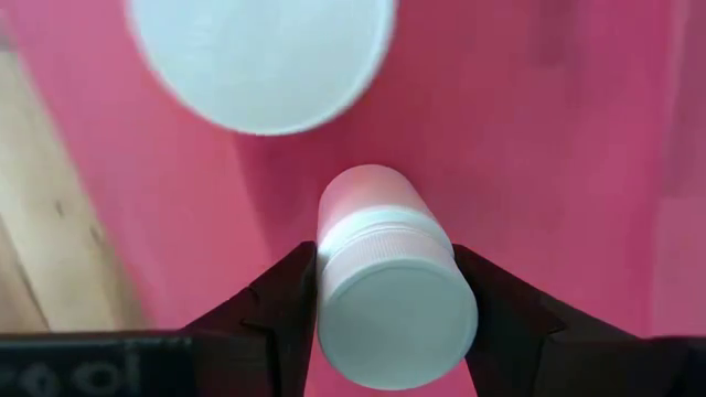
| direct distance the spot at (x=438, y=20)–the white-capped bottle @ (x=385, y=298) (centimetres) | 9 |
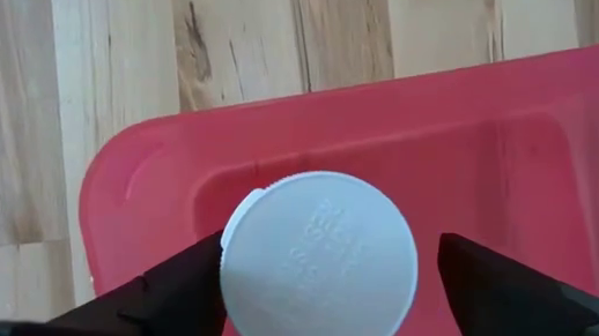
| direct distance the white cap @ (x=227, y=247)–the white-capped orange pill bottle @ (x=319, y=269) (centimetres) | 2 |
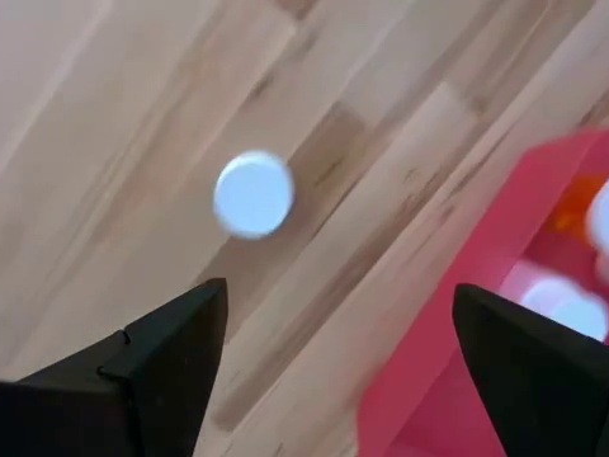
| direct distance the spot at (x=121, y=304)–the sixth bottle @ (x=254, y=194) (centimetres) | 14 |
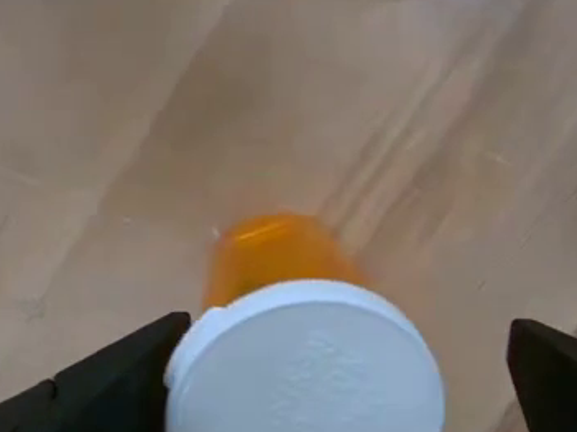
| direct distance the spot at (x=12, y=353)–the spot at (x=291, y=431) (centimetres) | 10 |
